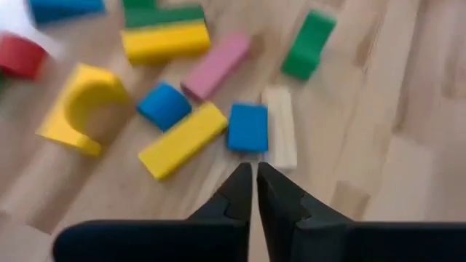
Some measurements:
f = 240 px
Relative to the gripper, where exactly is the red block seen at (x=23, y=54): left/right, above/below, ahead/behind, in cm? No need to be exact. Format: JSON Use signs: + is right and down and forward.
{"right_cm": -18, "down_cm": -5, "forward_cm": 10}
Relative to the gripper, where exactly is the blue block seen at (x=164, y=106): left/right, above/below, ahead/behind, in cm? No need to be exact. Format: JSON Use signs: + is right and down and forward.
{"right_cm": -7, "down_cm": -1, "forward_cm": 9}
